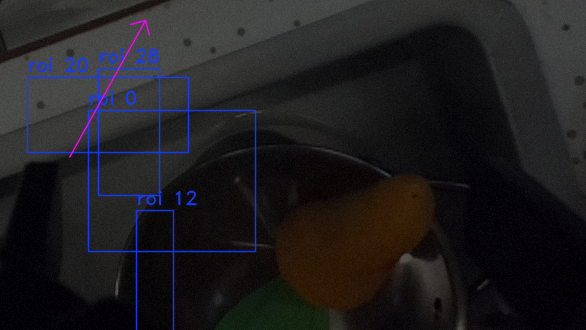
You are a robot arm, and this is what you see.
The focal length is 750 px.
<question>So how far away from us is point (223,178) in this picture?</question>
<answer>I'd estimate 12.5in.</answer>
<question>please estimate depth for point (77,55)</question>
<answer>Looks like 10.8in.</answer>
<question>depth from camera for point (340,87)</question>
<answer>Around 12.4in.</answer>
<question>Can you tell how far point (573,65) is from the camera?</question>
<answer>Close to 10.6in.</answer>
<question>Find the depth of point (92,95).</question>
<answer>Maybe 10.9in.</answer>
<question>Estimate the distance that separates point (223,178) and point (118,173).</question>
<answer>Best guess: 2.1in.</answer>
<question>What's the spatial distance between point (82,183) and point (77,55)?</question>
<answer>Looks like 3.4in.</answer>
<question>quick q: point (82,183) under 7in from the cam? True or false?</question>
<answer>False</answer>
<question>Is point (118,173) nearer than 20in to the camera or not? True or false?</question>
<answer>True</answer>
